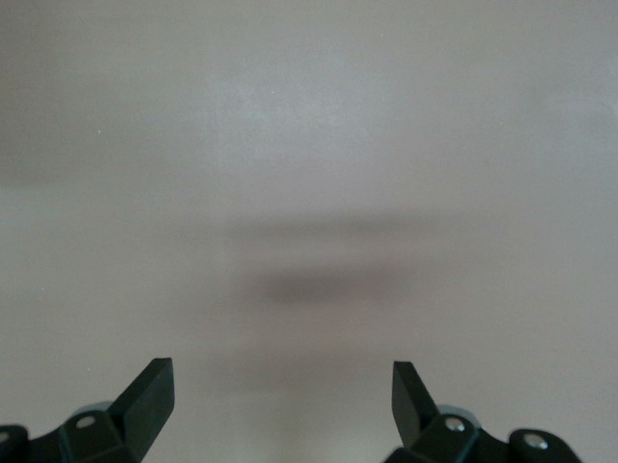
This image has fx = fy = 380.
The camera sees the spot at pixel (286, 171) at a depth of 51.0 centimetres.
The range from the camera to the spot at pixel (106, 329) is 54.9 centimetres.
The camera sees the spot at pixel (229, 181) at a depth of 51.2 centimetres.
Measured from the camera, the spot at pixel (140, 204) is 51.6 centimetres away.
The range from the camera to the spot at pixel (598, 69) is 49.0 centimetres.
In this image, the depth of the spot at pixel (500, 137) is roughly 50.5 centimetres.
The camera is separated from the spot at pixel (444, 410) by 57.8 centimetres.
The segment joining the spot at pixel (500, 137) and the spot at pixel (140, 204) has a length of 50.3 centimetres.
